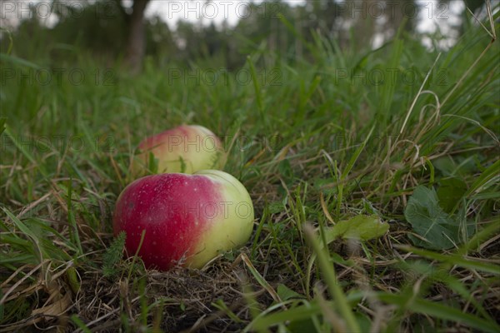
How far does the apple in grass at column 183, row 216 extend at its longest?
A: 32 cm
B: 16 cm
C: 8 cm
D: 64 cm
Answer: C: 8 cm
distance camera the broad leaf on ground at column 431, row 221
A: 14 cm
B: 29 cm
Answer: B: 29 cm
